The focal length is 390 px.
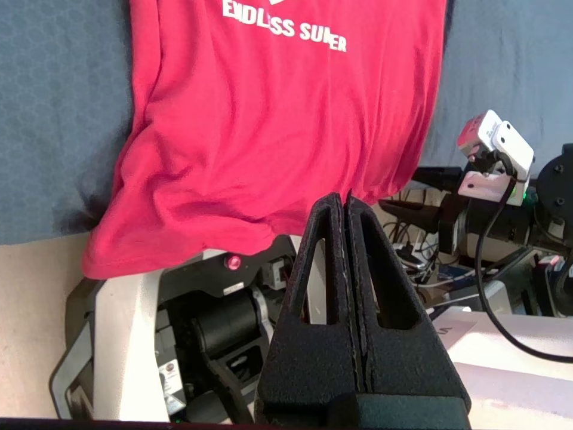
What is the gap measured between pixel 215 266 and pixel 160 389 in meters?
0.214

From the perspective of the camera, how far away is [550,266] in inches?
20.34

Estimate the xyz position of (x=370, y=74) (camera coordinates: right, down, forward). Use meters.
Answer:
(0.074, -0.123, 0.340)

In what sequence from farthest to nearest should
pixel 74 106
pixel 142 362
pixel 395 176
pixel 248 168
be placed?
pixel 142 362 → pixel 395 176 → pixel 248 168 → pixel 74 106

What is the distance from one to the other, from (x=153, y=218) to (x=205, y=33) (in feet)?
0.425

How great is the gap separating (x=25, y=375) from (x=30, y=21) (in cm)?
77.8

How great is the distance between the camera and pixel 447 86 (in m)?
0.426

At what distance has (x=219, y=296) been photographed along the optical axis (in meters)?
0.695

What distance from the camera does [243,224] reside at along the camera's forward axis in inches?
13.47

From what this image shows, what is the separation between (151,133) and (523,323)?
353 millimetres

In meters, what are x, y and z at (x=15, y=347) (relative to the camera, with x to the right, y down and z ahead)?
(-0.501, 0.245, 0.746)

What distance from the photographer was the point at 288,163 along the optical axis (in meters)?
0.333

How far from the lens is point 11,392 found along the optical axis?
74.4 cm

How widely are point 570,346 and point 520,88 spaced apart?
1.261 feet

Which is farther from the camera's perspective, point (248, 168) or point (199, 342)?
point (199, 342)

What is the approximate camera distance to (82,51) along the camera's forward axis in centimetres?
21.5

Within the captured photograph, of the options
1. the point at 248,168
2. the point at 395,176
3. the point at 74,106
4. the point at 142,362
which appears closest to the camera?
the point at 74,106

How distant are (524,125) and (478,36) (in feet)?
0.594

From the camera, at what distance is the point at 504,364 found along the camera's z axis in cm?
32.8

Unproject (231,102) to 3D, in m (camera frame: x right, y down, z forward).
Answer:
(-0.037, -0.078, 0.275)

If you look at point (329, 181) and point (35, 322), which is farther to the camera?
point (35, 322)

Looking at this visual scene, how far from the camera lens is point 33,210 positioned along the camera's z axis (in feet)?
0.801

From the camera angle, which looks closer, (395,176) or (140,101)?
(140,101)
